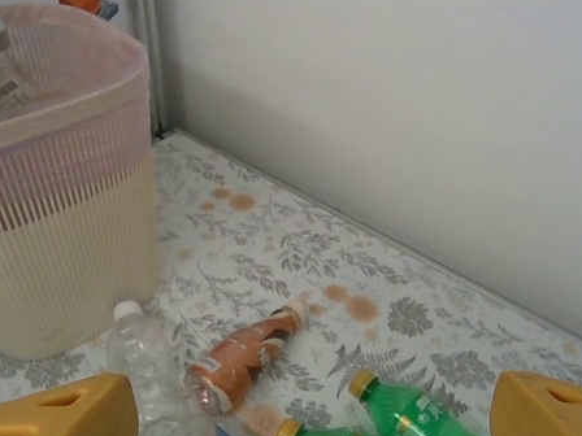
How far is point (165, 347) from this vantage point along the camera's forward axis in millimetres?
589

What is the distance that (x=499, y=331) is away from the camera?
0.632 meters

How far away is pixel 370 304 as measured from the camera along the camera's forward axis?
25.90 inches

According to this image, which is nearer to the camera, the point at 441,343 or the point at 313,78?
the point at 441,343

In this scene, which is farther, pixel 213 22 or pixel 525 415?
pixel 213 22

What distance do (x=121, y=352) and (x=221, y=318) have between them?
0.393 ft

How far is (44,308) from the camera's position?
1.740 ft

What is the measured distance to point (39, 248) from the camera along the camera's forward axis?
482mm

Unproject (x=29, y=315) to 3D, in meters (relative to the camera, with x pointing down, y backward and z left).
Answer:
(0.100, -0.528, 0.266)

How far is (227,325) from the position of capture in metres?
0.623

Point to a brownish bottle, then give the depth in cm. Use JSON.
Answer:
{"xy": [238, 357], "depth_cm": 52.0}

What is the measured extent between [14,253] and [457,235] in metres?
0.551

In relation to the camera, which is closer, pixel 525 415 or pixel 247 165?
pixel 525 415

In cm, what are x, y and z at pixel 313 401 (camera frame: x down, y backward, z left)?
(19.8, -55.0, -2.5)

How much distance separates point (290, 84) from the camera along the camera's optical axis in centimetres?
78.8

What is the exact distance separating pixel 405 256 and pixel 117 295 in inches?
15.30

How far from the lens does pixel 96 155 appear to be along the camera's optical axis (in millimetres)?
466

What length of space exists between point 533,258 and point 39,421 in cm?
69.1
